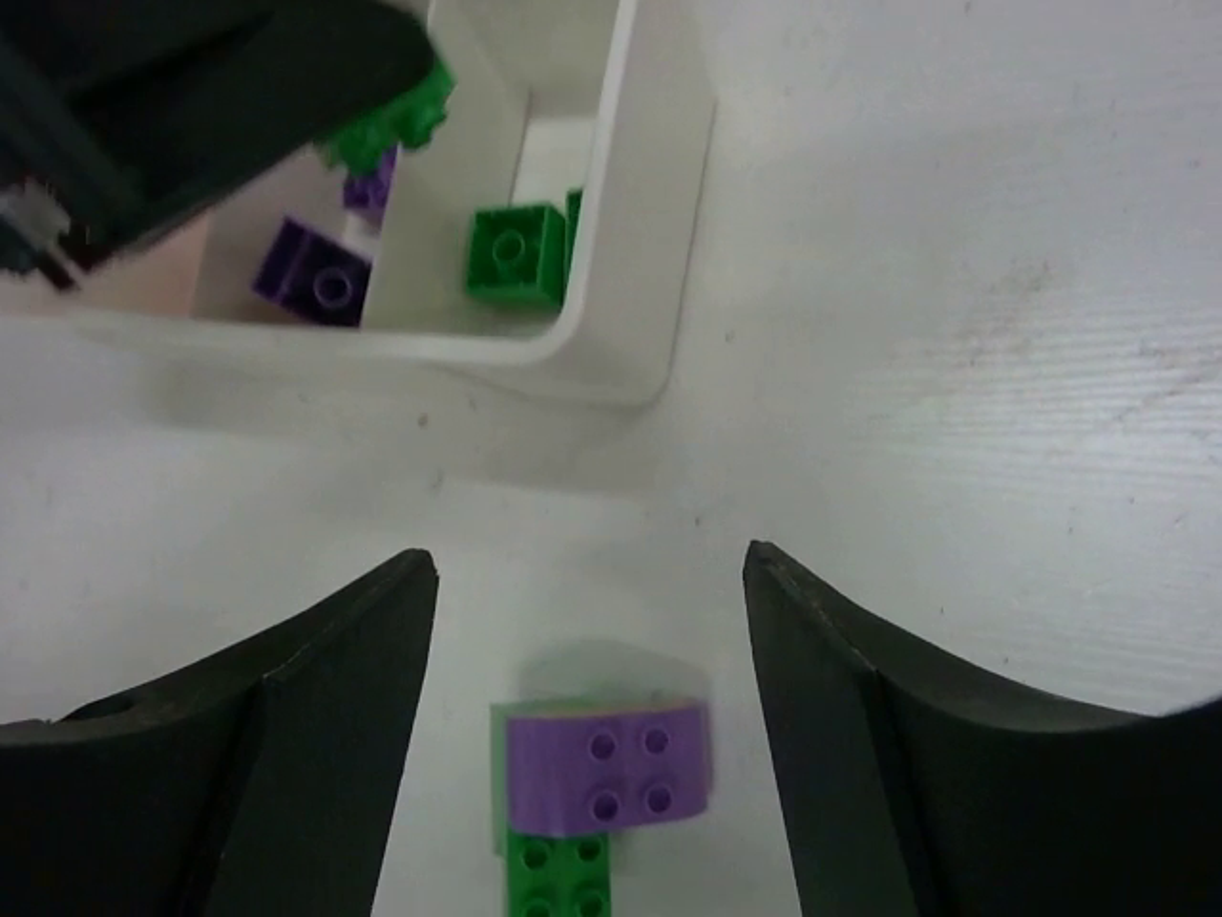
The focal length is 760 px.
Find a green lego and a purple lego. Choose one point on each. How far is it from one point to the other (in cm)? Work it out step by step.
Green lego: at (516, 262), depth ≈ 25.6 cm
Purple lego: at (587, 772), depth ≈ 21.1 cm
Difference across the image ≈ 15.7 cm
Depth difference = 25.6 - 21.1 = 4.5 cm
Straight-line distance = sqrt(difference across the image^2 + depth difference^2) = sqrt(15.7^2 + 4.5^2) = 16.3 cm
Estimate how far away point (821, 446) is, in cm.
24.0
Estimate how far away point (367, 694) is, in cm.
10.9
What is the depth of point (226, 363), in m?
0.332
